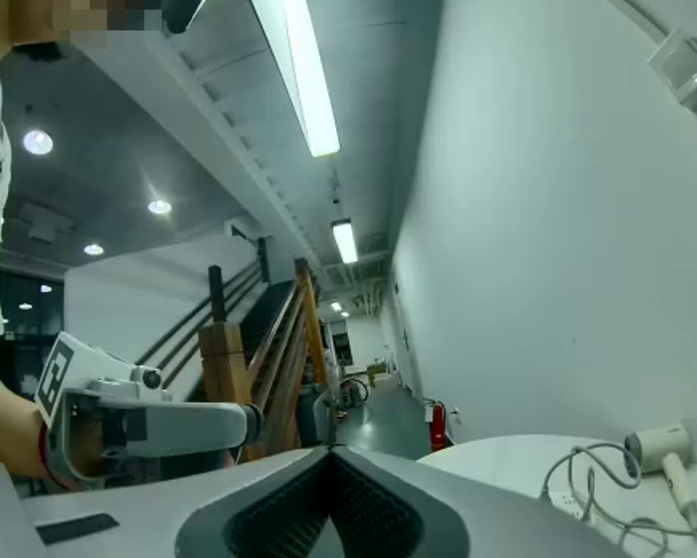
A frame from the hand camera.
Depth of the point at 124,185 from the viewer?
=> 165.7 cm
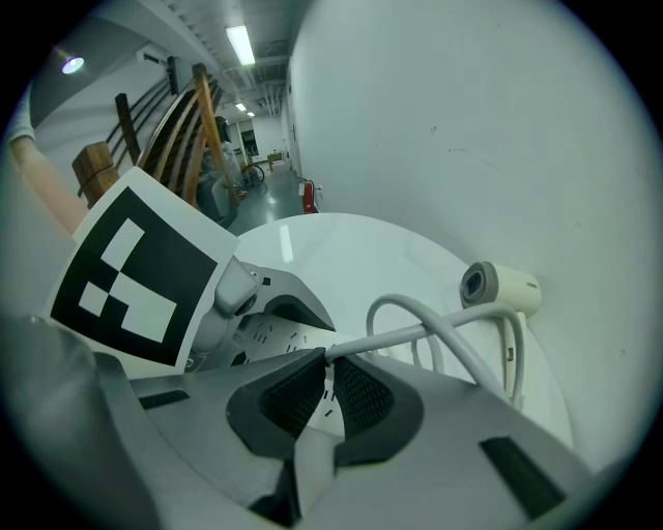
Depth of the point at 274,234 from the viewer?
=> 33.9 cm
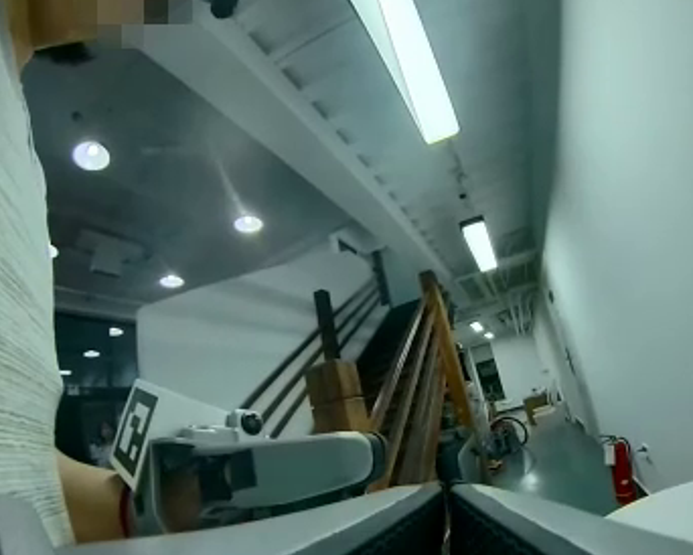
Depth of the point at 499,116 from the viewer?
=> 164.0 cm
